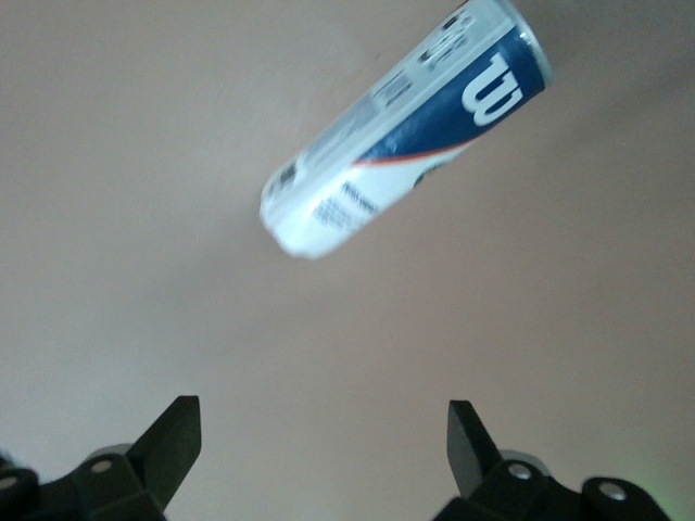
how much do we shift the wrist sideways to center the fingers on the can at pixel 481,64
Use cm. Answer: right by 8.4
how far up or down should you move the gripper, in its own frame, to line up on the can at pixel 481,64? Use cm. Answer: up by 16.9
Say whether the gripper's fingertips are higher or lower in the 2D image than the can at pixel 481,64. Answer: lower
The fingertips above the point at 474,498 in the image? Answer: yes
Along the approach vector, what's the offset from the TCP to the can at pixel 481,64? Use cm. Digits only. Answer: 8.7
